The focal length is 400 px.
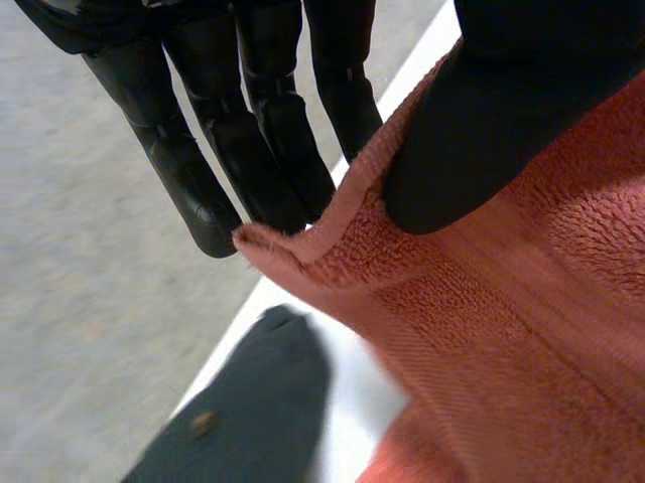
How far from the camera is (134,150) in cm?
51.0

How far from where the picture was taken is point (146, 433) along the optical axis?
0.504 metres

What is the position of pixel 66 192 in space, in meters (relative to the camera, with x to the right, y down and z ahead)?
(-0.313, -0.064, 0.476)

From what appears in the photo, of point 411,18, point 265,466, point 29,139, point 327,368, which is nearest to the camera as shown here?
point 265,466

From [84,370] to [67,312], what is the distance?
0.074m

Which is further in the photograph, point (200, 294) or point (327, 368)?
point (200, 294)

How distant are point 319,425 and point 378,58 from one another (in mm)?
623

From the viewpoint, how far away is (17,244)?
45.5 cm

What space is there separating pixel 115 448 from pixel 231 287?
0.799ft

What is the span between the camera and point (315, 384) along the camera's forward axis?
23.6cm

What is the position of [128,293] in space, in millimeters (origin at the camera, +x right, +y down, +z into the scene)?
(-248, 62, 501)

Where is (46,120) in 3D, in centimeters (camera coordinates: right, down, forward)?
(-33.3, -15.0, 47.1)

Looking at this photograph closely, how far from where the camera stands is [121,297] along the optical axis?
0.498 m

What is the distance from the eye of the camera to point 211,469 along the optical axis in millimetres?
193

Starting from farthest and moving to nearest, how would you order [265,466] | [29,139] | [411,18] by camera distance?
[411,18]
[29,139]
[265,466]

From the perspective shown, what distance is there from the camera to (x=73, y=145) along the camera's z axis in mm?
481

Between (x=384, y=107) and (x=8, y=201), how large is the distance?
0.509 m

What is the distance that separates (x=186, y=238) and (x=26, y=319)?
0.664 feet

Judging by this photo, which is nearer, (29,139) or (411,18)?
(29,139)

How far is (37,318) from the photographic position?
46.0 centimetres

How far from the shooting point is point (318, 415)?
0.736 feet

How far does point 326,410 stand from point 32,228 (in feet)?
1.406
